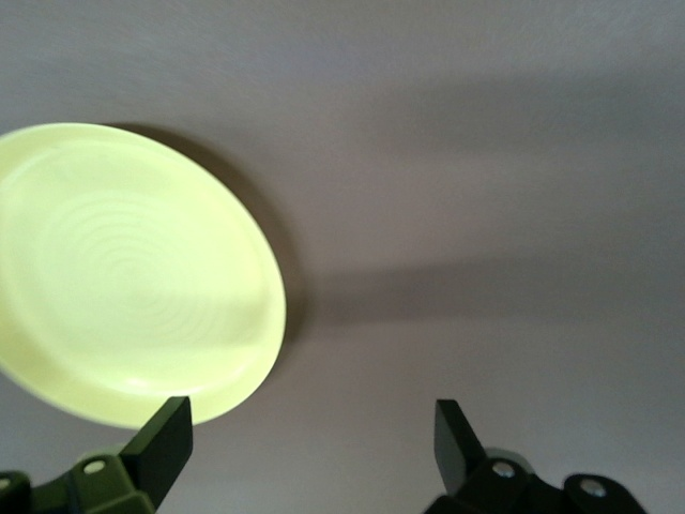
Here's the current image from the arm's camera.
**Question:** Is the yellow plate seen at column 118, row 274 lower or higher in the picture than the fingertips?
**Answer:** higher

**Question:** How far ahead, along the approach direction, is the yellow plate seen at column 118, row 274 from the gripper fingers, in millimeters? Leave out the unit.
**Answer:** 79

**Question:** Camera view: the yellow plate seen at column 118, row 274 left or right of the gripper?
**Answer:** left

